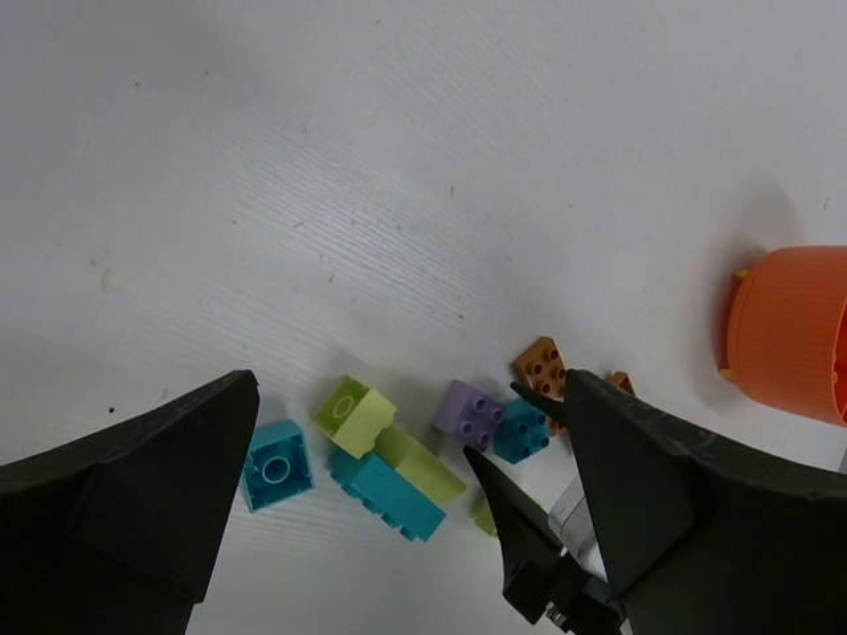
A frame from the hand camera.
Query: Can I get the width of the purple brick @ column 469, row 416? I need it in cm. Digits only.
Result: 3.7
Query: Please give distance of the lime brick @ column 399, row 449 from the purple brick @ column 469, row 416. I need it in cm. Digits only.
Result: 5.3
